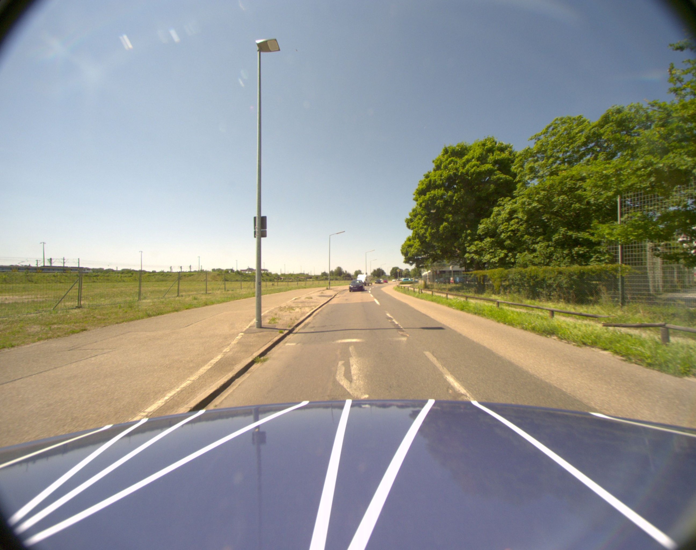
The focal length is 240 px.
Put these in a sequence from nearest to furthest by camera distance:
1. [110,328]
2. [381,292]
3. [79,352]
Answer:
[79,352]
[110,328]
[381,292]

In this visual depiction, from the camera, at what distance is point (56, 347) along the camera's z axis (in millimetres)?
5627

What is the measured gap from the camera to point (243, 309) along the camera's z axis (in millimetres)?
12587

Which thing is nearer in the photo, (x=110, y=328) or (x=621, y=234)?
(x=110, y=328)

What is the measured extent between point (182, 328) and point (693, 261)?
16509 millimetres

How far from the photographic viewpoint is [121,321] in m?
8.35

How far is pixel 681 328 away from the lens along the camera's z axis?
6111 millimetres

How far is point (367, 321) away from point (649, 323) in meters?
7.95

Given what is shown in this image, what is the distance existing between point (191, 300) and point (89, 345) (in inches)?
438

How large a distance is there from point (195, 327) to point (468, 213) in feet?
71.5

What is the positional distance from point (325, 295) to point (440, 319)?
16.1 meters

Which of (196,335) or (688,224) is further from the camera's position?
(688,224)

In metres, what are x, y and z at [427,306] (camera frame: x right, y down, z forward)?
(4.15, 1.52, 12.92)

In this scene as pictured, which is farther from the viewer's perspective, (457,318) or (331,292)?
(331,292)

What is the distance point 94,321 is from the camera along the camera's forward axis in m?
8.63

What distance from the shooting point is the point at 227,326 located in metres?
8.29

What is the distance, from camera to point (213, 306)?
13.2m

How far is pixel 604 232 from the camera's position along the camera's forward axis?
8942 millimetres

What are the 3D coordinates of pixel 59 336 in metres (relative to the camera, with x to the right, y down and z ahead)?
(-7.77, 1.58, 6.55)

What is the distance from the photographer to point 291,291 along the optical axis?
28.0 m

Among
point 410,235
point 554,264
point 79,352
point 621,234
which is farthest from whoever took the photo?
point 410,235

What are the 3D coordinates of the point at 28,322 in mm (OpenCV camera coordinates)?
(-11451, 1577, 8711)

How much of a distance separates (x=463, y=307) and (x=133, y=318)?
12918 millimetres
